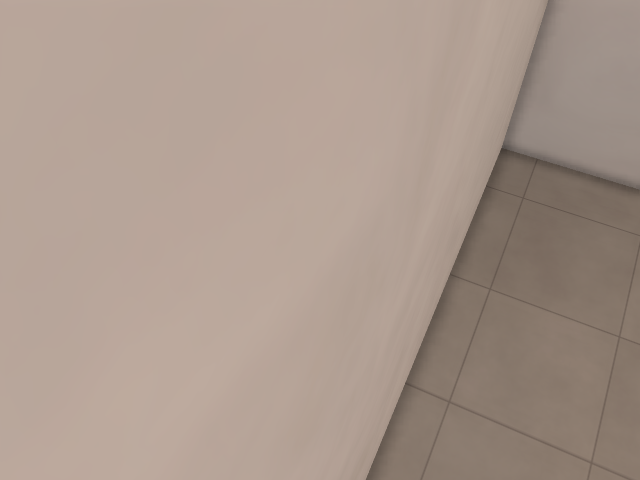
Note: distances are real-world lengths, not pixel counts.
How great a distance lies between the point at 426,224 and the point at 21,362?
55.2 centimetres

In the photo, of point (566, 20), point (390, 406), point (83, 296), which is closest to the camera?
point (83, 296)

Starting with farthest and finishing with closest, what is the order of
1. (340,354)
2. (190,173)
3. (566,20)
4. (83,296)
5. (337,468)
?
(566,20), (337,468), (340,354), (190,173), (83,296)

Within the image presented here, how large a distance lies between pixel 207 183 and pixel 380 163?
7.46 inches

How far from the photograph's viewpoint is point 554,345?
1340 millimetres

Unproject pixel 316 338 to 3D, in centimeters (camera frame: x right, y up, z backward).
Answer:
(-0.2, -5.5, -33.4)

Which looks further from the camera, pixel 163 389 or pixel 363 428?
pixel 363 428

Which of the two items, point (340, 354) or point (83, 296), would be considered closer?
point (83, 296)

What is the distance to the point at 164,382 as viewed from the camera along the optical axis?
0.560 ft

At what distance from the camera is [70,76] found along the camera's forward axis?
3.83 inches

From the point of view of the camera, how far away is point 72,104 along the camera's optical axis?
100 millimetres

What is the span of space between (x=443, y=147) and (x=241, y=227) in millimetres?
398

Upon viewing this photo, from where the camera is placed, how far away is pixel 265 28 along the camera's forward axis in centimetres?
15.3

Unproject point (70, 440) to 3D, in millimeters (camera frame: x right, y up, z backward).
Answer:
(-57, -46, -135)

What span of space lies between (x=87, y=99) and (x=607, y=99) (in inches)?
59.68

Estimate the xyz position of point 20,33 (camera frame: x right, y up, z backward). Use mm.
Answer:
(-43, 30, -86)

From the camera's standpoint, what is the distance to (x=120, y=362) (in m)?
0.144

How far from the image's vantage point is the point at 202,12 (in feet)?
0.410

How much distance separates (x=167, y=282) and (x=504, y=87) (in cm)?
94.0

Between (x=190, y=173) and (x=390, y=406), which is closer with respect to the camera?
(x=190, y=173)

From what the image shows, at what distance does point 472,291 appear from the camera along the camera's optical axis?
1.424m

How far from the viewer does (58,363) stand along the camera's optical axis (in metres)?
0.121

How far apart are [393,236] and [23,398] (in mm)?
364
